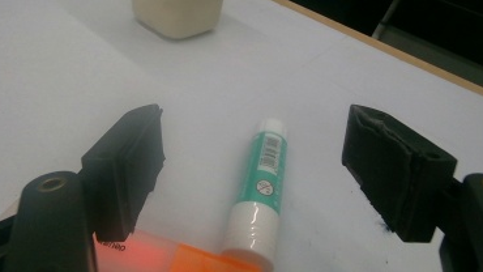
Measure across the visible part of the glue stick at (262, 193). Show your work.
Physical size ≈ 2.1 cm
Edges: (240, 191), (280, 196)
Apparent size = √((280 - 240)² + (196 - 191)²) = 40 px
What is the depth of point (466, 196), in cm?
6.1
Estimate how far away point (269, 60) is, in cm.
31.3
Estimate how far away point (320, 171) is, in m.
0.20
